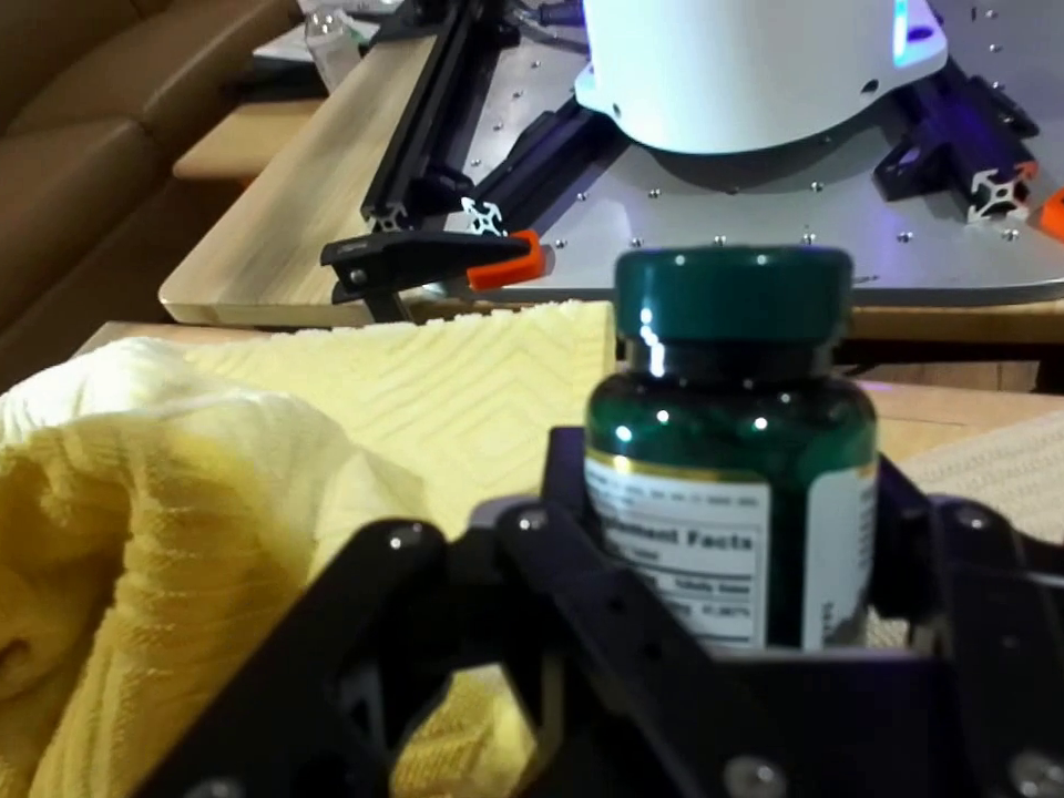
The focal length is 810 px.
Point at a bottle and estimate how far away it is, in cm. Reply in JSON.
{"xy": [729, 433], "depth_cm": 12.0}
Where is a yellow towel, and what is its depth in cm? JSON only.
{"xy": [84, 555], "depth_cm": 22.2}
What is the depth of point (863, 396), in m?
0.131
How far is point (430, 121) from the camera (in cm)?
47.7
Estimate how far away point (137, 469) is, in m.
0.210
